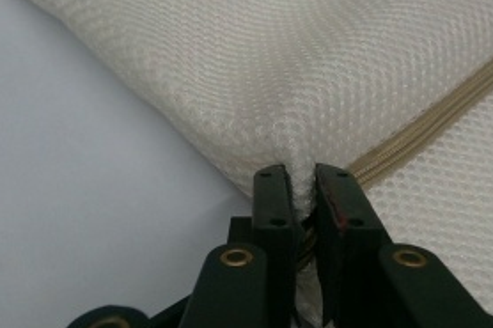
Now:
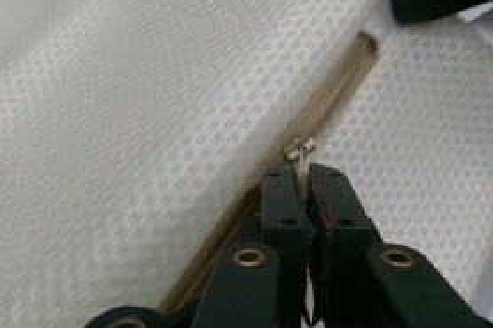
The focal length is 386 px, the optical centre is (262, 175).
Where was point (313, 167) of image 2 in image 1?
moved
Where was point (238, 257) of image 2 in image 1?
on the gripper
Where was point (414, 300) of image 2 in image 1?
on the gripper
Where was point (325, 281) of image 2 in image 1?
on the gripper
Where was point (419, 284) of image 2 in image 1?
on the gripper
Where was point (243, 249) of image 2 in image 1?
on the gripper
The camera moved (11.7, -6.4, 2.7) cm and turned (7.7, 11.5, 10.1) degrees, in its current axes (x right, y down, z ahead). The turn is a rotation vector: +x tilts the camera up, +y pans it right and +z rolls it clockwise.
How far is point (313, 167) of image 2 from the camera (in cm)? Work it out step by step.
Same point in image 1: it moved, so can't triangulate
Depth by eye ≈ 10.6 cm
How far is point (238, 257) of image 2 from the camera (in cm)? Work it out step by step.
Same point in image 1: it moves with the camera, so can't triangulate
Depth by eye ≈ 7.2 cm
